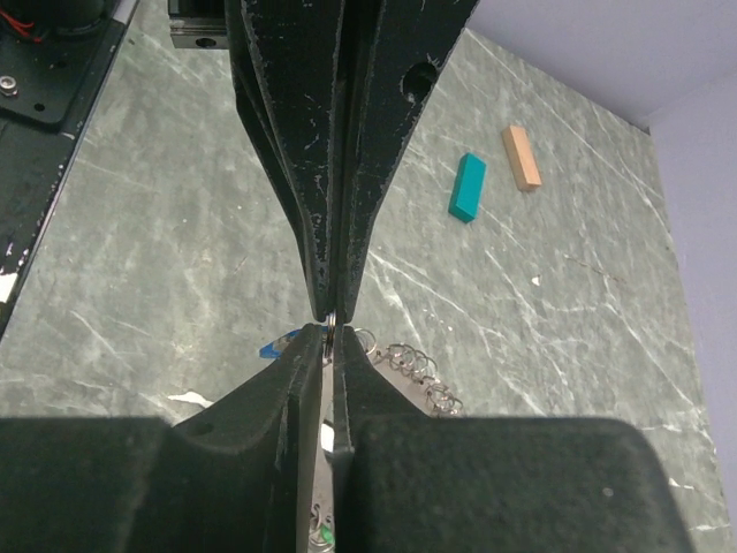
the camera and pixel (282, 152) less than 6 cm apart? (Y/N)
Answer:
N
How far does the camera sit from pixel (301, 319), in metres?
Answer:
0.378 m
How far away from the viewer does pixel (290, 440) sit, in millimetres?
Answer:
76 mm
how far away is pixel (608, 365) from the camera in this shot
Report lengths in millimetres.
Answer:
544 mm
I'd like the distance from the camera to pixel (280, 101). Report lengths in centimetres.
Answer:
10.5 cm
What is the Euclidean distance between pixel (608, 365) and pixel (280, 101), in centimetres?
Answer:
53.5 cm
